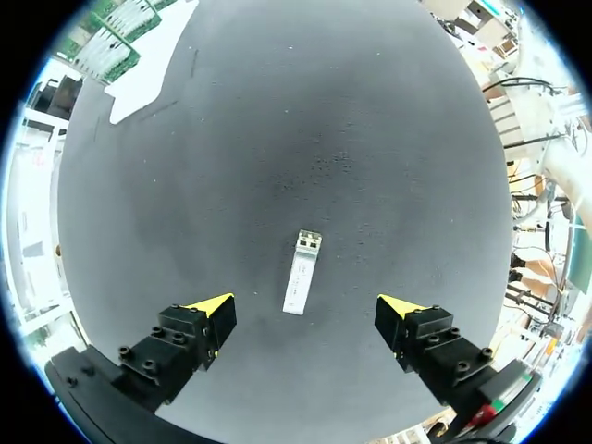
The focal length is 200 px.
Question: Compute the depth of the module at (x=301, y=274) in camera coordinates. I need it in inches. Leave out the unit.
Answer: 4.6

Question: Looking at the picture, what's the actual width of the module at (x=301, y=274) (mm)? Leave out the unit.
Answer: 14

